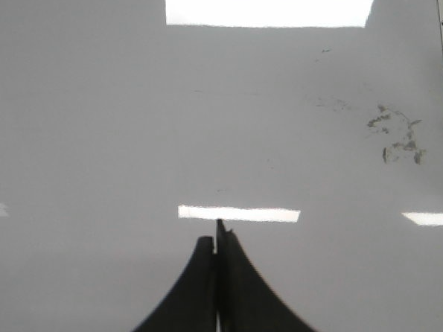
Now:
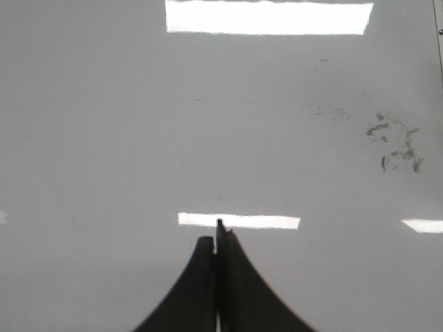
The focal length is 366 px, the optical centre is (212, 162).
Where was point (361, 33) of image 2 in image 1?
[362, 25]
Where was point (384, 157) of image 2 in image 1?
[385, 149]
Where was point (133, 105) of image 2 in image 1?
[133, 98]
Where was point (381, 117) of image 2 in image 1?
[382, 109]
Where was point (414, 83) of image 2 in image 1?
[416, 74]
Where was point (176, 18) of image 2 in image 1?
[175, 11]
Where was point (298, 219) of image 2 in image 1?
[298, 213]
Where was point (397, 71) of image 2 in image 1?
[398, 63]
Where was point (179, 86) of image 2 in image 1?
[179, 79]
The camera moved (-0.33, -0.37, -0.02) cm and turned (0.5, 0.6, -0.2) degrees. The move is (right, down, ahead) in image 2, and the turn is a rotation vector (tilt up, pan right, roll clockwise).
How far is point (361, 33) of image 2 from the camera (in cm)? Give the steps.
In image 1: (362, 25)
Lens distortion: small
Without the rotation = (362, 25) rotated by (-0.5, -0.6, 0.2) degrees = (358, 30)
Disparity in x = 358 - 361 = -3 px, too small to triangulate
Depth ≈ 38.0 cm
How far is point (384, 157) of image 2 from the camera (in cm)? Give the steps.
In image 1: (385, 149)
Lens distortion: small
Without the rotation = (385, 149) rotated by (-0.5, -0.6, 0.2) degrees = (380, 153)
Disparity in x = 380 - 384 = -4 px, too small to triangulate
Depth ≈ 35.4 cm
